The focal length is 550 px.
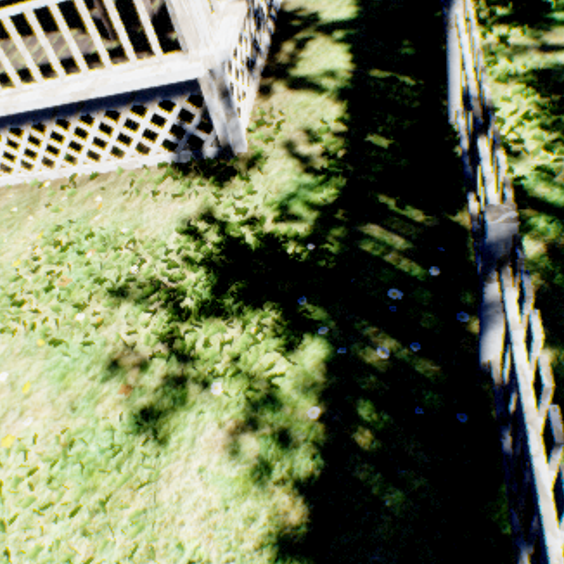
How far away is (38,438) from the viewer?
3798 mm

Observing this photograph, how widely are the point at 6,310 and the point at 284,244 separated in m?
2.57

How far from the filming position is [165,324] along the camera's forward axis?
13.5 feet

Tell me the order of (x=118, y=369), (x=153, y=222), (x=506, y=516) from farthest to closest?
1. (x=153, y=222)
2. (x=118, y=369)
3. (x=506, y=516)

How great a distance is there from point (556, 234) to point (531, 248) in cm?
20

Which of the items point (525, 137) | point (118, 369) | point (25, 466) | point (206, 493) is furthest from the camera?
point (525, 137)

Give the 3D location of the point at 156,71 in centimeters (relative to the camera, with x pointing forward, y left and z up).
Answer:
(475, 114, 188)

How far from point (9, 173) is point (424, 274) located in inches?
195

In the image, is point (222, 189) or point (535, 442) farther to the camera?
point (222, 189)

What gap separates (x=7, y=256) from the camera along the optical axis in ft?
17.3

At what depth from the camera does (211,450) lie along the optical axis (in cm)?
351

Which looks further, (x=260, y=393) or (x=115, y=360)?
(x=115, y=360)

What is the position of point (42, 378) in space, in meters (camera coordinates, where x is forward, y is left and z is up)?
(4.15, 1.91, -0.76)

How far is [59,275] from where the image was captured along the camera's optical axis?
4.90 m

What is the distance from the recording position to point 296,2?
24.8 feet

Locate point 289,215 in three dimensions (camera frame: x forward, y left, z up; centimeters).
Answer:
(478, -3, 57)

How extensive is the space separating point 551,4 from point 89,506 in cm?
622

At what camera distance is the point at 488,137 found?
309cm

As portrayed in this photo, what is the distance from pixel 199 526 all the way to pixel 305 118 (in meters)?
4.00

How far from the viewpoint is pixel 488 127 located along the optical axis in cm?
305

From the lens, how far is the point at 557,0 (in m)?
5.98

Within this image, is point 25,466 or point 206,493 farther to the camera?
point 25,466

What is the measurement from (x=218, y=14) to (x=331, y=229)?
238 cm
